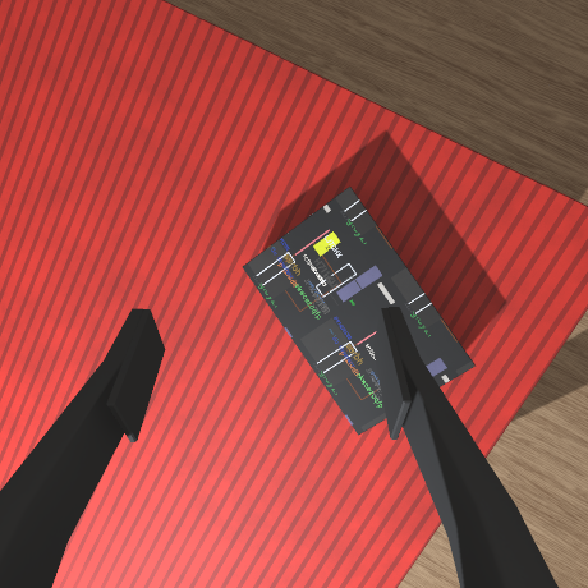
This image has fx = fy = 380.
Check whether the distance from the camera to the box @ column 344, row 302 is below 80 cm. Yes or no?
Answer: yes
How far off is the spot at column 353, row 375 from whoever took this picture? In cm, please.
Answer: 37.1 cm from the camera.
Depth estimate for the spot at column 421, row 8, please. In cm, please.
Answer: Roughly 102.9 cm from the viewpoint.
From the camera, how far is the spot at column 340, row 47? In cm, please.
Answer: About 107.2 cm from the camera.
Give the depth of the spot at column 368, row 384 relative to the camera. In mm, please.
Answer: Roughly 369 mm from the viewpoint.
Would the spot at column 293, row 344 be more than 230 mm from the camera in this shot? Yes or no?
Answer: yes
